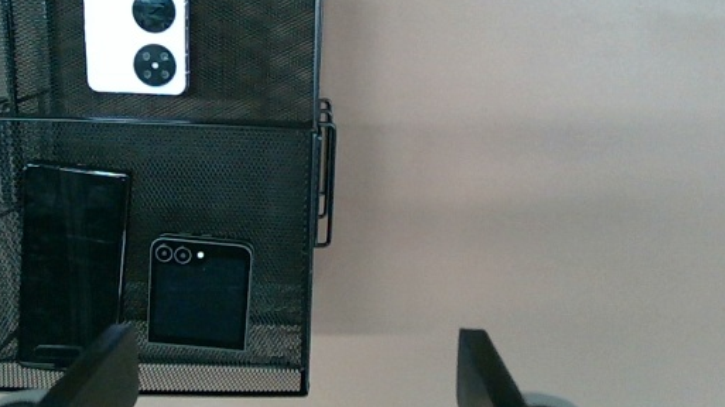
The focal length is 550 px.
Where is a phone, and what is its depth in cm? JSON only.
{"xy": [75, 205], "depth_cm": 38.7}
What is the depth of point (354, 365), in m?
0.57
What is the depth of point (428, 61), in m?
0.51
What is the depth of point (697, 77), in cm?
51.9
